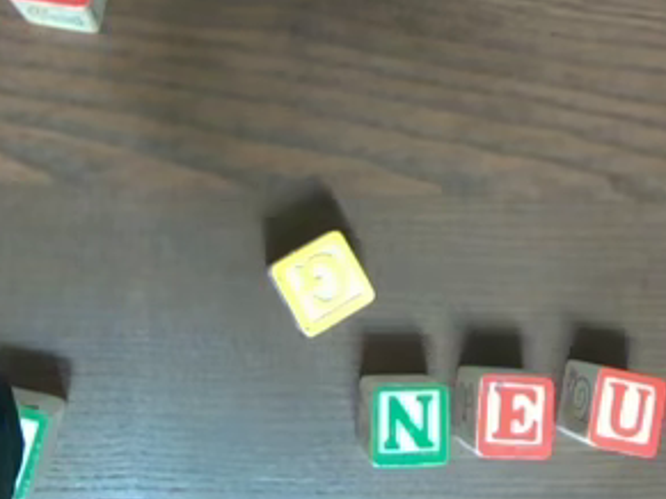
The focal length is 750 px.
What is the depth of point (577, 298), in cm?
32.9
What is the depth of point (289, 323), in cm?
30.3
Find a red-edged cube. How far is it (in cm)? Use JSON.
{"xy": [502, 424], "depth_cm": 28.4}
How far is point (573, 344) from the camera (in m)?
0.33
